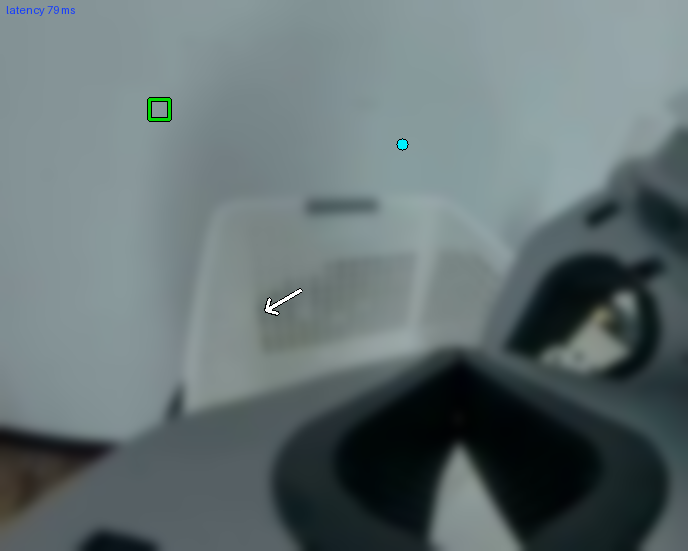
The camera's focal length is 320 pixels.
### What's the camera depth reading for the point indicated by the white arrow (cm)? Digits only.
39.5

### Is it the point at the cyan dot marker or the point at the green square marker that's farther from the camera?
point at the cyan dot marker

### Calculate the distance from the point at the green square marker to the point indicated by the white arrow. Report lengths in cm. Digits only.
34.8

